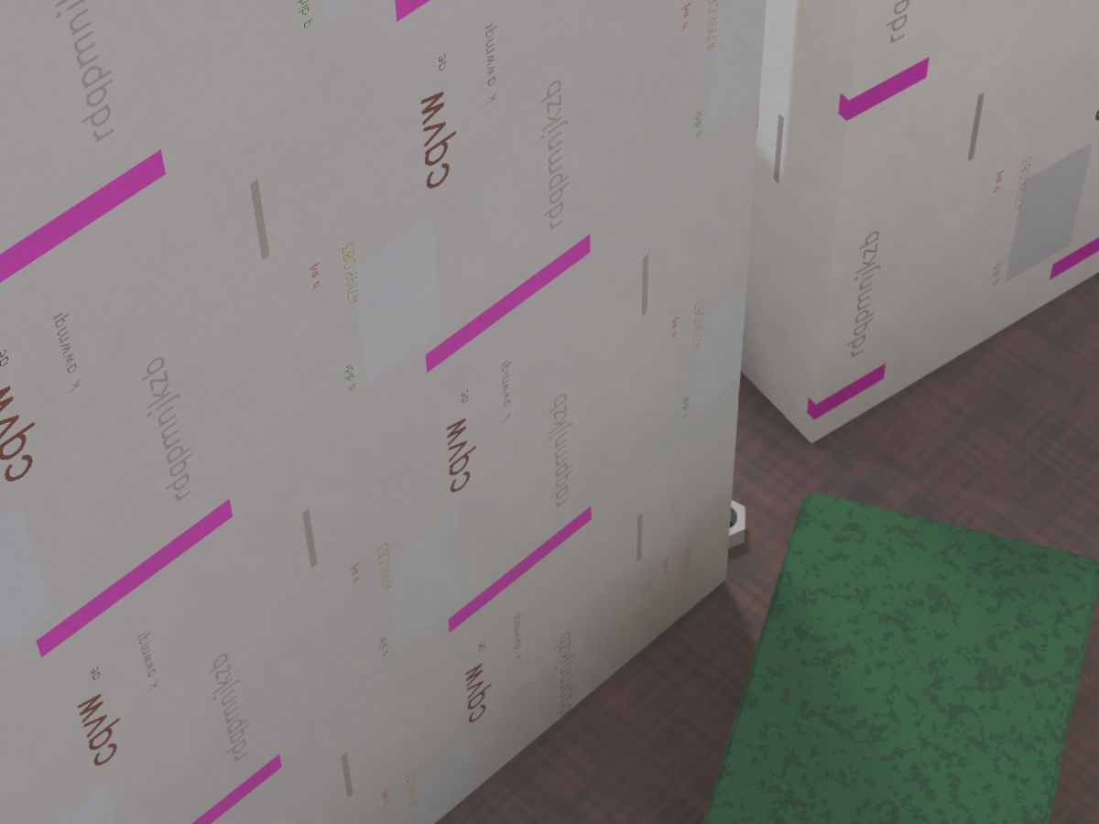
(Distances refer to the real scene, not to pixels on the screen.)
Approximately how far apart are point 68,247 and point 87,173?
0.01 m

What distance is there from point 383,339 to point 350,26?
0.06 metres

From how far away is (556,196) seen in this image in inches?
15.11

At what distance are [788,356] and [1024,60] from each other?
0.08 metres

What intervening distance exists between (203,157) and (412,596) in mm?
127

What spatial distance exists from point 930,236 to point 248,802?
0.18 metres

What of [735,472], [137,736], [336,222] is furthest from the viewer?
[735,472]

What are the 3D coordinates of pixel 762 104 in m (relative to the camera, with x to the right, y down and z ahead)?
(0.041, -0.059, 0.488)

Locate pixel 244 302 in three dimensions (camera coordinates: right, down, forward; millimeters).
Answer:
(-41, -15, 342)

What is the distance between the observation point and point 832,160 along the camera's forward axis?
1.561 ft

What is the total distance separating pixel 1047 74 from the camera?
0.50 metres

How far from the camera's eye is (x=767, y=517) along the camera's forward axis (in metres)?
0.53

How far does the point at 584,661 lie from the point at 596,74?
0.512 feet

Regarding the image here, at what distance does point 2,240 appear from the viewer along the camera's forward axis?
0.981 ft

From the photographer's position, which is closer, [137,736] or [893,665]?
[137,736]

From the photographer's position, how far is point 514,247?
0.38 metres

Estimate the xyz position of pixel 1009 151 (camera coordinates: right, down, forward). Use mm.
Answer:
(92, -52, 508)

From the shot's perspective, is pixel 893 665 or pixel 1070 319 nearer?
pixel 893 665

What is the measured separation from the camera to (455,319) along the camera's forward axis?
384 mm

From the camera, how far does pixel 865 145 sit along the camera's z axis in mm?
474

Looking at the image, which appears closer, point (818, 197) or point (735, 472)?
point (818, 197)

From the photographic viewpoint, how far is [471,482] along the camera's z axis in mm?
417

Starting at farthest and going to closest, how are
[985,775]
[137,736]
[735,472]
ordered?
[735,472] > [985,775] > [137,736]
